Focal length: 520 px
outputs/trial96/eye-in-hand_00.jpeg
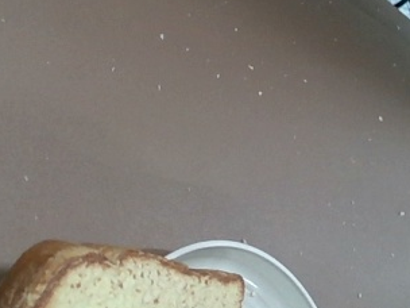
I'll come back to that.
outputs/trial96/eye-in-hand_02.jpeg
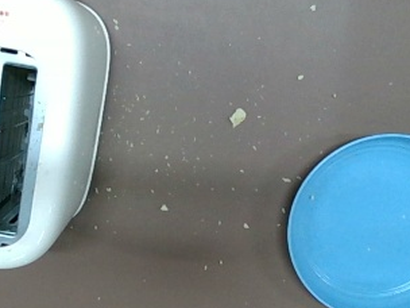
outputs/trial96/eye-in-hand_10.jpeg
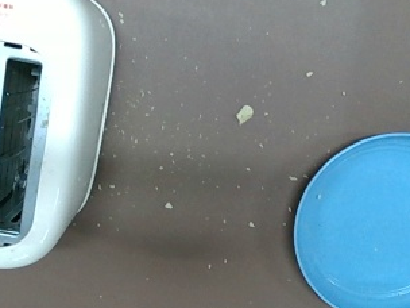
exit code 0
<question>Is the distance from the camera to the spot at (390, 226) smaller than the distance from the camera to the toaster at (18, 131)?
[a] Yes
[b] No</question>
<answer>b</answer>
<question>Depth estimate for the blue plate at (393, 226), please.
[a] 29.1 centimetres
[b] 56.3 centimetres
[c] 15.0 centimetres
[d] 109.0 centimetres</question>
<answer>b</answer>
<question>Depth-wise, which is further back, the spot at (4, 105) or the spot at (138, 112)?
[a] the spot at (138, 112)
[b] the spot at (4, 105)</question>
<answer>a</answer>
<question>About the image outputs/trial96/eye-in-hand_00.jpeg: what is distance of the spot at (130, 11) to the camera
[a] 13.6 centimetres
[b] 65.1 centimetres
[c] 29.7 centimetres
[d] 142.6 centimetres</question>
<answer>c</answer>
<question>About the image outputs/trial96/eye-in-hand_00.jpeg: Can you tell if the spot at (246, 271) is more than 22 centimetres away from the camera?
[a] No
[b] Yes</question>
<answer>b</answer>
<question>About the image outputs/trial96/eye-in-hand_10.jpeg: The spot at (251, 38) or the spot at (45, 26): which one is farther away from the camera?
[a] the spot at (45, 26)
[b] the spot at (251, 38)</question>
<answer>b</answer>
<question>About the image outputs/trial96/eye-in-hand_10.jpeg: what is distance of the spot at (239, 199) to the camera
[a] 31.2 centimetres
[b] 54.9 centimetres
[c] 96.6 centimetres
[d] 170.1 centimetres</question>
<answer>b</answer>
